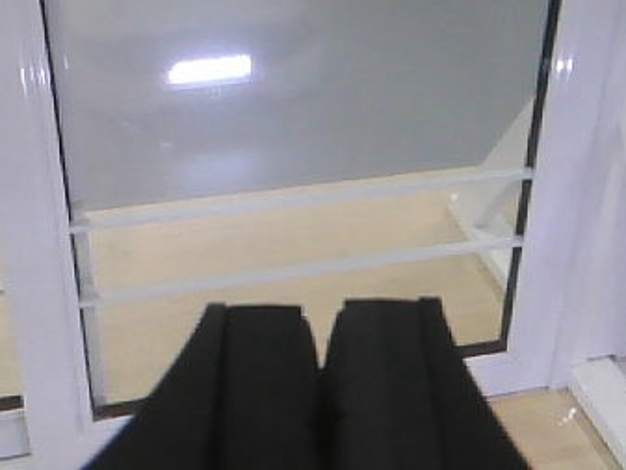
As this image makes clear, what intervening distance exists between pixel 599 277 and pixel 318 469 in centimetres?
123.3

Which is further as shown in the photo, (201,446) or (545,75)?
(545,75)

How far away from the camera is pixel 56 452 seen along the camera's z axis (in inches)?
46.90

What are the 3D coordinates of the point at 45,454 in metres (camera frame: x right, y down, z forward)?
(-0.329, 0.268, 1.189)

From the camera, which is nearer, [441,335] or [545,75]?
[441,335]

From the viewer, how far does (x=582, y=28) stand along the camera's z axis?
101.7 cm

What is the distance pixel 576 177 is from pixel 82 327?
62.4 centimetres

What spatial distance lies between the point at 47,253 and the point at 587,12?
2.159 feet

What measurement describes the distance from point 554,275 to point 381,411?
1180 mm

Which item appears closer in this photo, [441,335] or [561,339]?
[441,335]

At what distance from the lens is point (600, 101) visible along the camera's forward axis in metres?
1.083

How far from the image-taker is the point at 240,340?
4.32 inches

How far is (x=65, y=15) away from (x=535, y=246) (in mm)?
655

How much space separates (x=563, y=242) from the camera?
120.1 cm

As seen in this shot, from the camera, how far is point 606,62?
1.052 metres

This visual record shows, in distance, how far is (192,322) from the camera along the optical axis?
1.136 m

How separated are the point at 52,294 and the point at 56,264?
0.135ft

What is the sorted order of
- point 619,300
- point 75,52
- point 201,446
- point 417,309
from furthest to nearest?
point 619,300 > point 75,52 > point 417,309 > point 201,446

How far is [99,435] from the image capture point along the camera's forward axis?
1.162 m

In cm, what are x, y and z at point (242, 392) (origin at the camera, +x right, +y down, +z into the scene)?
(-0.7, 1.7, 10.1)

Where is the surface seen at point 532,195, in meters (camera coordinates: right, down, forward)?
(0.276, -0.049, 1.149)

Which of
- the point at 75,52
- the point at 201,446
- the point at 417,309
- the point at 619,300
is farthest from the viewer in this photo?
the point at 619,300

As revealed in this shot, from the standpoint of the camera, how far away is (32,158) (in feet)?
3.167
